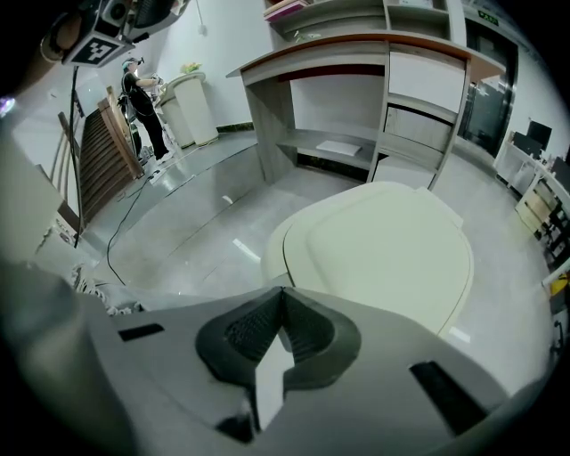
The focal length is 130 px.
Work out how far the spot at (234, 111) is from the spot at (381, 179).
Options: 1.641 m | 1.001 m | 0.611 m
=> 1.641 m
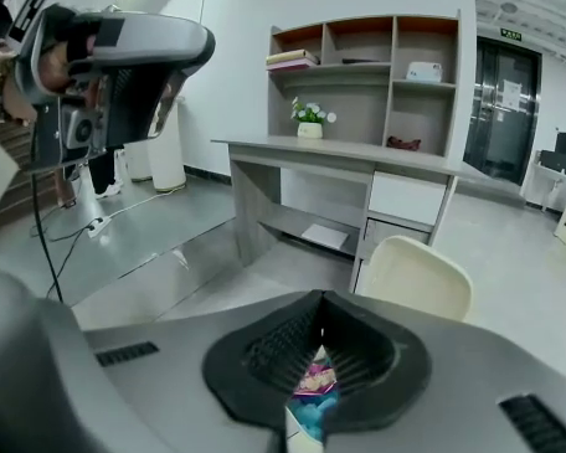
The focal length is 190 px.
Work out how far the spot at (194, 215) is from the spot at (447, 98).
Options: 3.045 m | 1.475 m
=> 1.475 m
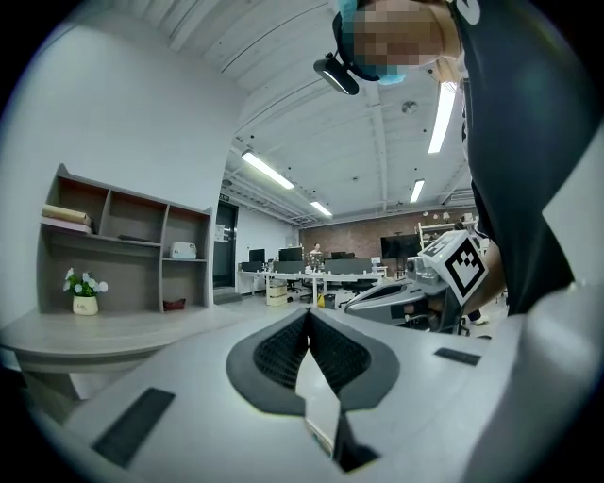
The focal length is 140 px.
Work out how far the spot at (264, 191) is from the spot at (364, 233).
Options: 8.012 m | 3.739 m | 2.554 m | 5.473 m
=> 3.739 m
